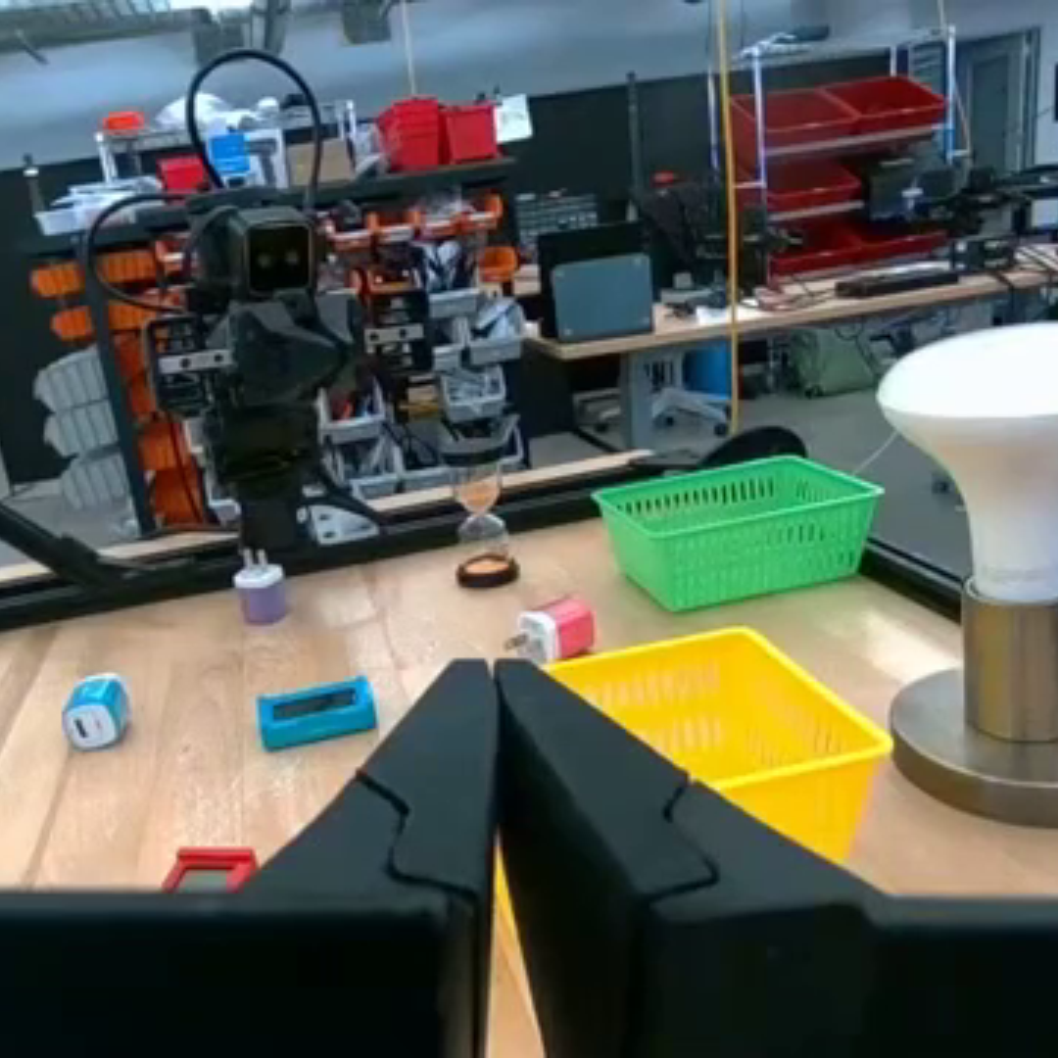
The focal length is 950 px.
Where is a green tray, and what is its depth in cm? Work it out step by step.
Position in the image: (747, 530)
Endpoints: (614, 555), (874, 506)
Span in the image = √((874 - 614)² + (555 - 506)²) = 265 px
Physical span ≈ 16.0 cm
Depth = focal length × physical span / span in the image = 950 × 16.0 / 265 = 57.4 cm
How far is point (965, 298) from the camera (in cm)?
226.9
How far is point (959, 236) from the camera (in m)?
2.741
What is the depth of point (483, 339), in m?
2.250
